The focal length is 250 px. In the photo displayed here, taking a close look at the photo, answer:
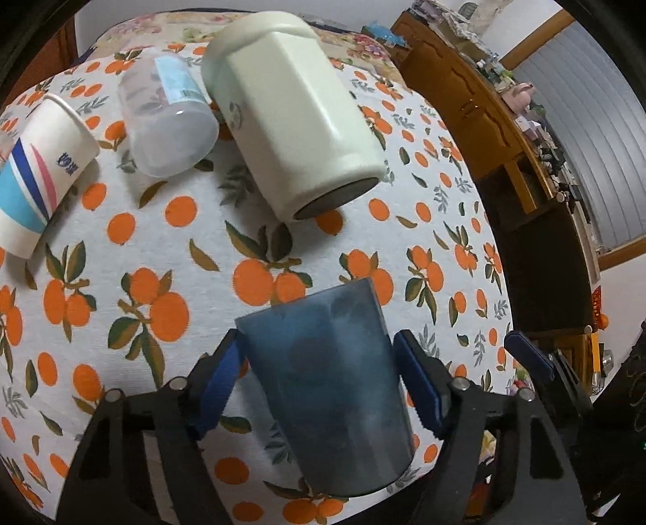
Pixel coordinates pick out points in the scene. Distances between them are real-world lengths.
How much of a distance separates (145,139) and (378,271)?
176mm

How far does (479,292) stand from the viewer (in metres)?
0.230

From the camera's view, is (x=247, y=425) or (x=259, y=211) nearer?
(x=247, y=425)

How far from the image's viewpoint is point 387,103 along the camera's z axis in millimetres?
257

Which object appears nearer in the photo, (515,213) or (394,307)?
(394,307)

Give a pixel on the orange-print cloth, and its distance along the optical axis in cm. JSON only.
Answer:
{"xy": [170, 210], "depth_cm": 12.9}

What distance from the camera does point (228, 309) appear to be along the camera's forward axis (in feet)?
0.430

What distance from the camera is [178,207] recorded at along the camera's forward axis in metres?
0.131

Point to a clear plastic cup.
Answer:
[166, 121]

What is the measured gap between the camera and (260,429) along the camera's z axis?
0.119 metres

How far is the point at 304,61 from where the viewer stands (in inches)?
3.91

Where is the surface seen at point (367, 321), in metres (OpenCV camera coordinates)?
(0.019, 0.022, 0.101)

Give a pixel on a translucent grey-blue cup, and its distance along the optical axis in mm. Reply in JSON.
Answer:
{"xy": [327, 384], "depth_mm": 91}

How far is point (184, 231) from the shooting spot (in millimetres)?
130

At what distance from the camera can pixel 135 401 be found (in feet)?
0.194

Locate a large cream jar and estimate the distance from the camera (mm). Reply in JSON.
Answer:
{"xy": [291, 121], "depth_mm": 101}

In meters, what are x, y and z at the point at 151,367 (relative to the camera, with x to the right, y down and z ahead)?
(-0.092, 0.054, 0.104)

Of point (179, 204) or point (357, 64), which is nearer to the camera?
point (179, 204)

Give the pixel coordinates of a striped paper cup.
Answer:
(36, 182)

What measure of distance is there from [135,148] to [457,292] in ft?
0.909

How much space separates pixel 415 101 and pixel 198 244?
359 mm

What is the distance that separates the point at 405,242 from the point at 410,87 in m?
1.766
